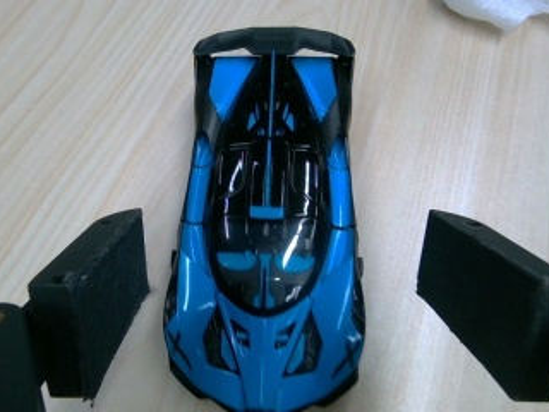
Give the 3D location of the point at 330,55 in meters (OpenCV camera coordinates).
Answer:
(0.023, -0.063, 0.157)

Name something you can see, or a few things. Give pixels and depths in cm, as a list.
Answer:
- car (270, 249): 12.8 cm

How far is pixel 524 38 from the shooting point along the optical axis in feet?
0.671

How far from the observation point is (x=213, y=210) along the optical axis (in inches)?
5.31

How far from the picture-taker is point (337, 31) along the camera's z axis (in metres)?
0.207

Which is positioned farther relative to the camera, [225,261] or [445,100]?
[445,100]

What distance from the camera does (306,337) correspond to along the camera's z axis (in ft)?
0.397

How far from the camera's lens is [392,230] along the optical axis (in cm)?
16.0

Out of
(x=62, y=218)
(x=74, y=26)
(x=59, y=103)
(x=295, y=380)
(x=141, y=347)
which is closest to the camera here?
(x=295, y=380)

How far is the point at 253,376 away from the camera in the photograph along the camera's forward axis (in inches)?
4.66

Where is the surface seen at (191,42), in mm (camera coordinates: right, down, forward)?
(-47, -91, 205)

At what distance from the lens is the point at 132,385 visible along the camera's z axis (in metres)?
0.134

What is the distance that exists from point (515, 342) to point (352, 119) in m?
0.132

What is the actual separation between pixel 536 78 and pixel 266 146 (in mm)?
150

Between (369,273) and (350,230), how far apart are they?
2.7 cm

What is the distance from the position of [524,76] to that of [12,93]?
26.6 centimetres

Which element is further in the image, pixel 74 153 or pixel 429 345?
pixel 74 153

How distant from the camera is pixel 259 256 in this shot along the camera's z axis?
128mm
